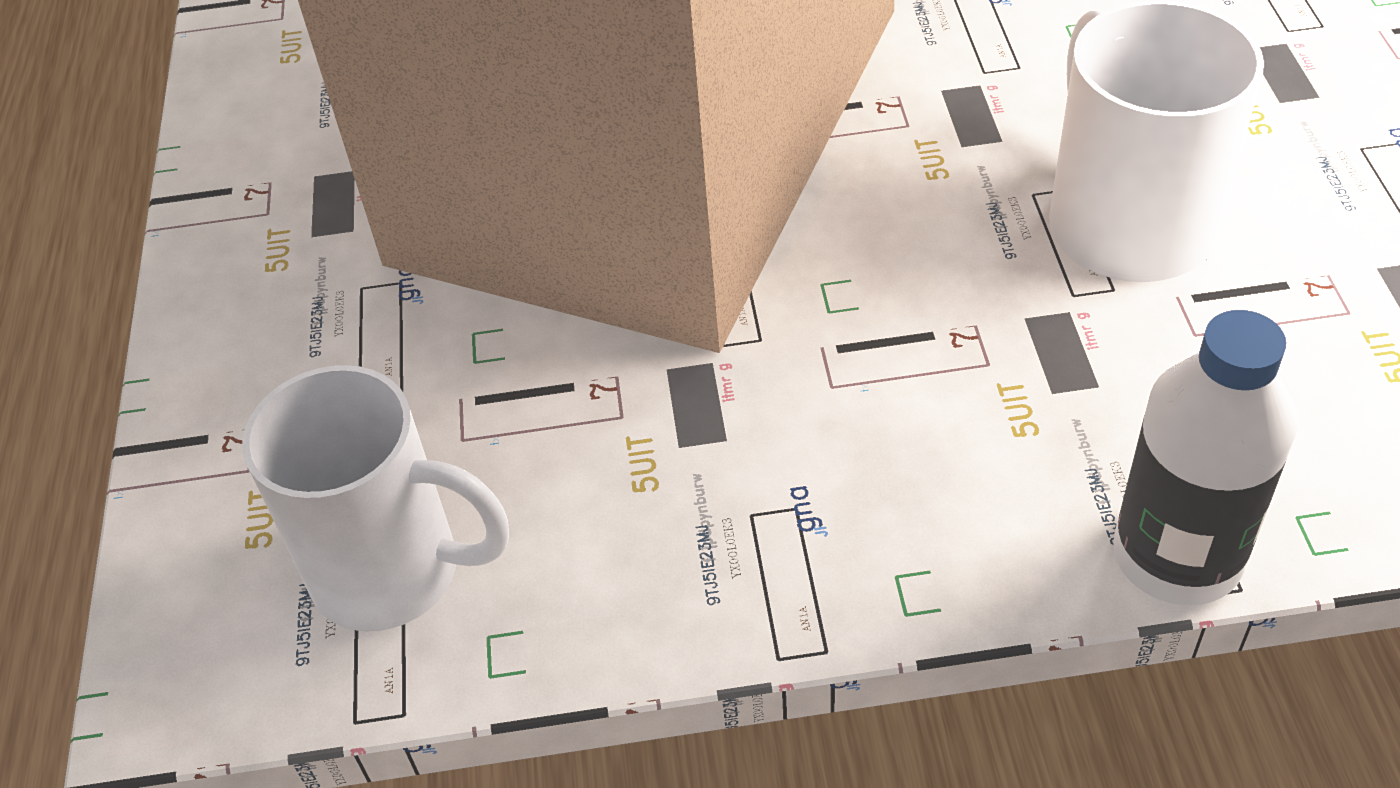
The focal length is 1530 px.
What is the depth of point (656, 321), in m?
0.788
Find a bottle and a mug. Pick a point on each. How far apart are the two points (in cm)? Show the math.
Bottle: pixel (1207, 463), depth ≈ 60.1 cm
Mug: pixel (375, 521), depth ≈ 63.8 cm
Offset across the image ≈ 33.5 cm
Depth offset = 63.8 - 60.1 = 3.7 cm
Distance = √(offset across the image² + depth offset²) = √(33.5² + 3.7²) = 33.7 cm
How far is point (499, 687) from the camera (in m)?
0.672
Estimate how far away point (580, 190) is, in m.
0.734
